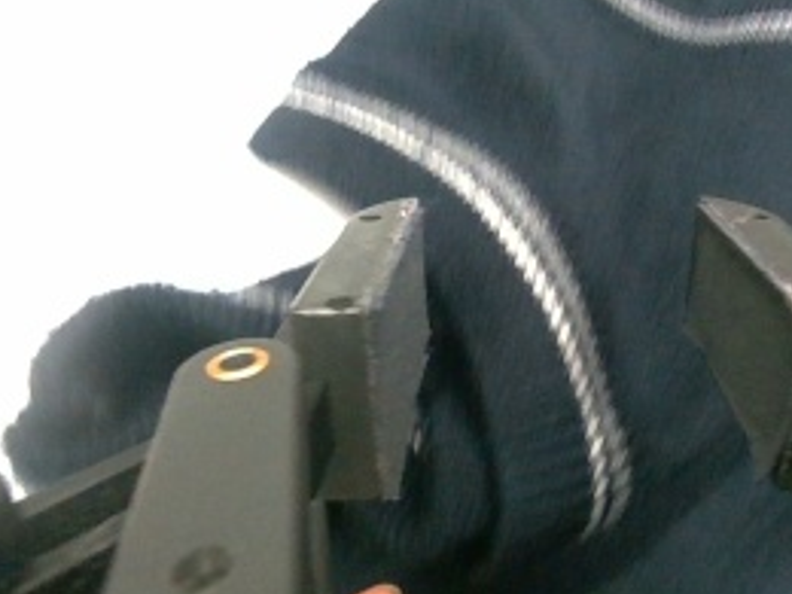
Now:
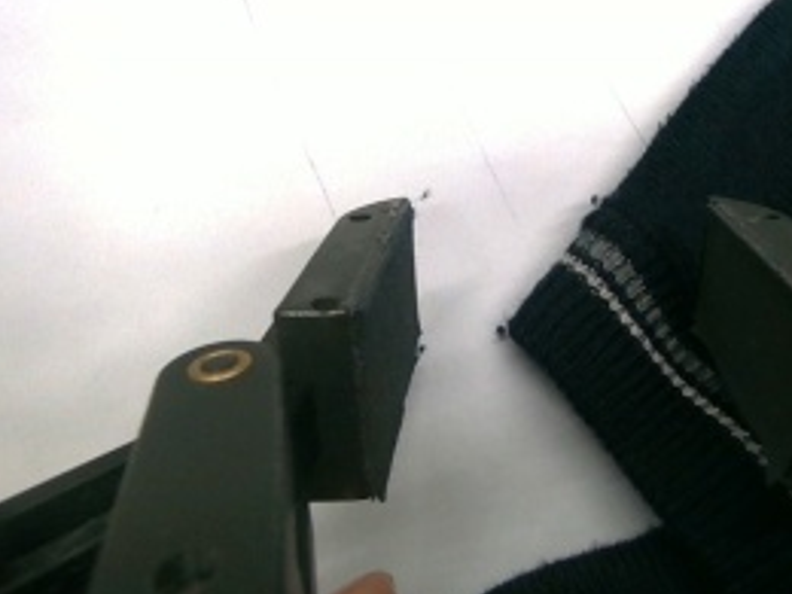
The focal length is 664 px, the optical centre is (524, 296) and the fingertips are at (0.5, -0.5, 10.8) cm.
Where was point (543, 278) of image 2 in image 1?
[272, 112]
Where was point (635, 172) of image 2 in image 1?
[344, 44]
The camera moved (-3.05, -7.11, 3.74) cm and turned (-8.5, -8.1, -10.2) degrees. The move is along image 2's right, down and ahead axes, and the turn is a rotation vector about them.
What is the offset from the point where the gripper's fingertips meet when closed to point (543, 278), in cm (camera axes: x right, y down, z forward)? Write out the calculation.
In image 1: (272, 112)
Lens distortion: small
Without the rotation = (272, 112) rotated by (8.5, 8.1, 10.2) degrees = (408, -24)
Parallax in y = -24 - 278 = -302 px
Pixels from centre = -24 - 296 = -320 px
Depth = (focal length · move down - pixels from centre · move ahead) / parallax = (664 · (-7.11) - (-320) · 3.74) / (-302) = (-4721.04 - (-1196.8)) / (-302) = -3524.24 / (-302) = 11.7 cm
Right of the camera = (x - centre x) · depth / focal length = (543 - 524) · 11.7 / 664 = 0.3 cm
Down from the camera = (y - centre y) · depth / focal length = (278 - 296) · 11.7 / 664 = -0.3 cm
From the fingertips = (right, down, depth) - fingertips = (0.3, -0.3, 11.7) - (0.5, -0.5, 10.8) = (-0.2, 0.2, 0.9) cm
Between the fingers? maybe
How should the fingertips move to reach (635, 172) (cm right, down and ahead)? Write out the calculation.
In image 1: (344, 44)
Lens distortion: small
Without the rotation = (344, 44) rotated by (8.5, 8.1, 10.2) degrees = (490, -90)
Parallax in y = -90 - 172 = -262 px
Pixels from centre = -90 - 296 = -386 px
Depth = (focal length · move down - pixels from centre · move ahead) / parallax = (664 · (-7.11) - (-386) · 3.74) / (-262) = (-4721.04 - (-1443.64)) / (-262) = -3277.4 / (-262) = 12.5 cm
Right of the camera = (x - centre x) · depth / focal length = (635 - 524) · 12.5 / 664 = 2.1 cm
Down from the camera = (y - centre y) · depth / focal length = (172 - 296) · 12.5 / 664 = -2.3 cm
From the fingertips = (right, down, depth) - fingertips = (2.1, -2.3, 12.5) - (0.5, -0.5, 10.8) = (1.6, -1.8, 1.7) cm
Between the fingers? no
